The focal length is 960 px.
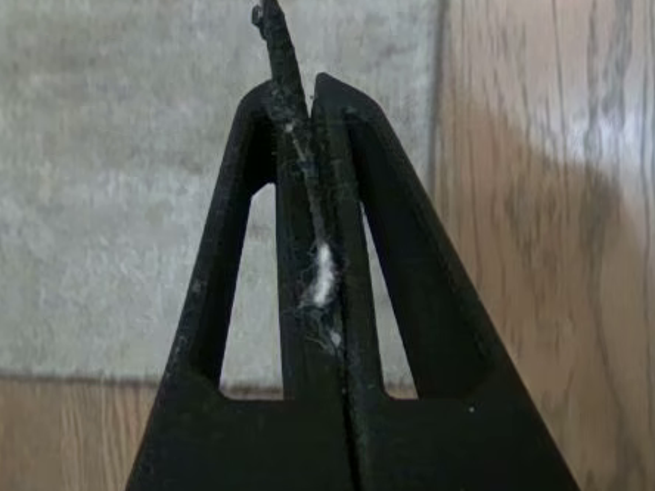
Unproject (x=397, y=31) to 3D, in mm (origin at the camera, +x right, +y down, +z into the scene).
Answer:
(41, -132, 584)

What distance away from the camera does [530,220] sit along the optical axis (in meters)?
0.619

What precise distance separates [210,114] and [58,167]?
102mm

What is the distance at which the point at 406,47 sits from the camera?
0.585m

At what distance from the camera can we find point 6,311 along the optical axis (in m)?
0.592

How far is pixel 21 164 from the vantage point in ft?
1.917

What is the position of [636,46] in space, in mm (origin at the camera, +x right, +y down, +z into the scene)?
(191, -126, 612)

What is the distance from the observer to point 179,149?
1.925ft

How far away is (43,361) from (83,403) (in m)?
0.038

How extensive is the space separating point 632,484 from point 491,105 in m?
0.255

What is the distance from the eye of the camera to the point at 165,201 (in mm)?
589

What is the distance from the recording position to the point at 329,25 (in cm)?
58.3

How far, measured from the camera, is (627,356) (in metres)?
0.632

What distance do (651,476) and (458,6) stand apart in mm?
321

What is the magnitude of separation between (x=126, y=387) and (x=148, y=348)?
0.115 ft

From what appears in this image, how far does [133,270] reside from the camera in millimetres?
592

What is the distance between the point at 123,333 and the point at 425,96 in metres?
0.238

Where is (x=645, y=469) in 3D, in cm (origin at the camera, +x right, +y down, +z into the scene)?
(19.7, 13.9, 64.1)
